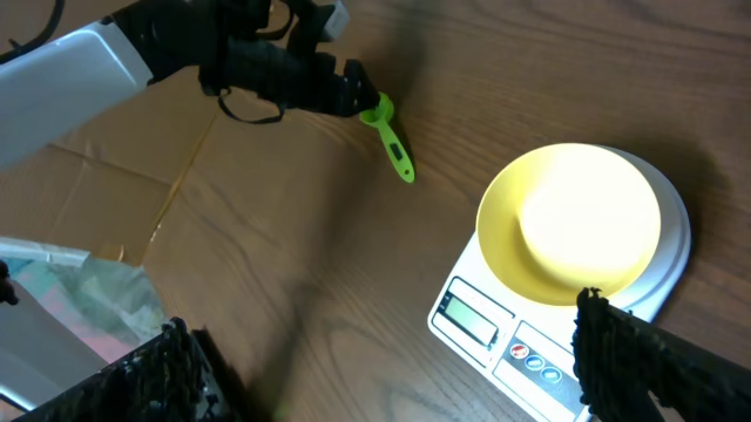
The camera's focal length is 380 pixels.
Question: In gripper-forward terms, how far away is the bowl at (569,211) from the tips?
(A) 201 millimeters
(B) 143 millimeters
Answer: A

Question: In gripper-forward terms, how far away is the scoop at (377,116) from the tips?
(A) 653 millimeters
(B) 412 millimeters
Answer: B

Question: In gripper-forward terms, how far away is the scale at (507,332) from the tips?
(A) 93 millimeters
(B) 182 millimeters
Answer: B

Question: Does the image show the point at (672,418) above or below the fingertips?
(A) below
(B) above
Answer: A

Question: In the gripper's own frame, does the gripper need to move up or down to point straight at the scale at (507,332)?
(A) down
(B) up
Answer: A

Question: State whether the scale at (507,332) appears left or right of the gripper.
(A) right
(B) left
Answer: A

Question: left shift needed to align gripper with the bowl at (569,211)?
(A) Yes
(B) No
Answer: B

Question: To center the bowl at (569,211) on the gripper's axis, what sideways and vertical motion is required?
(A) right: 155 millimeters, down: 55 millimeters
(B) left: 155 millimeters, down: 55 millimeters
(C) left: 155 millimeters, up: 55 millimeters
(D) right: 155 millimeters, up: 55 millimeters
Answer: A

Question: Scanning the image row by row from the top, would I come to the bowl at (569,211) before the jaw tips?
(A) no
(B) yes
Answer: B

